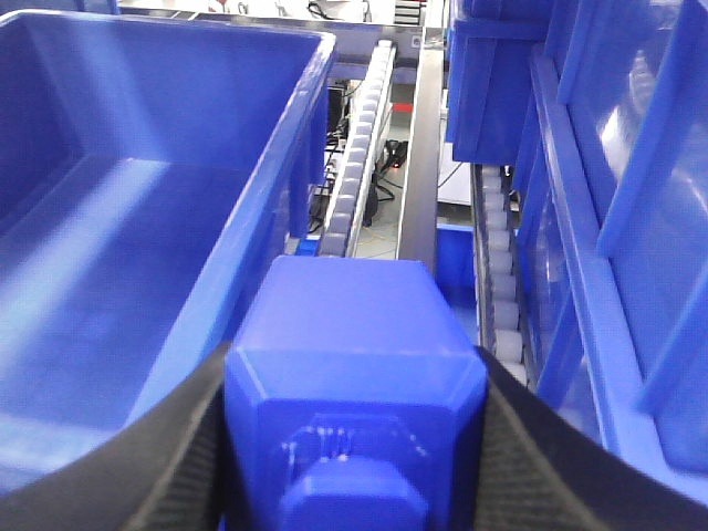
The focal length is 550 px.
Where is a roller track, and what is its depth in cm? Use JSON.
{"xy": [360, 166], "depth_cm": 69.4}
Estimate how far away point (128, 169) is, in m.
0.653
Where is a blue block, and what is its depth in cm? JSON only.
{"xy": [349, 321], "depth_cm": 10.9}
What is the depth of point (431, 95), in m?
0.802
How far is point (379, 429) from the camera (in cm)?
8.3
